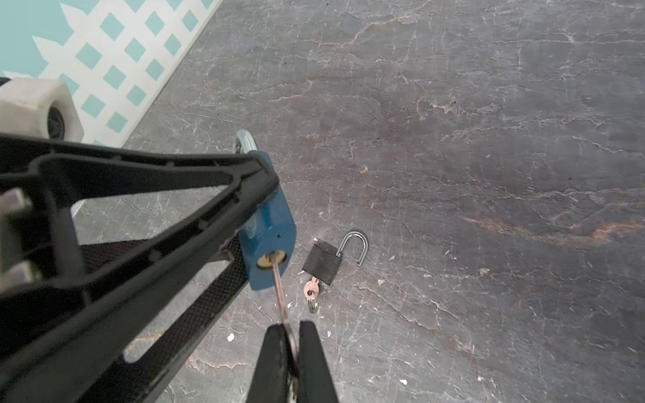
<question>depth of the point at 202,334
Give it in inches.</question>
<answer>4.3 in</answer>
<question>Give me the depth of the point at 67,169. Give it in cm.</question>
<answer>7.7 cm</answer>
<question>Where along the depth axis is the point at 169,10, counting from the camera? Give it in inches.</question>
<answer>20.5 in</answer>
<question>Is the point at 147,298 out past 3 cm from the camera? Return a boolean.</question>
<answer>true</answer>
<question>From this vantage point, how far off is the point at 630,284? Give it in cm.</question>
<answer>25.9 cm</answer>
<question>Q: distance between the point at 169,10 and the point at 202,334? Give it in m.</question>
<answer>0.617 m</answer>
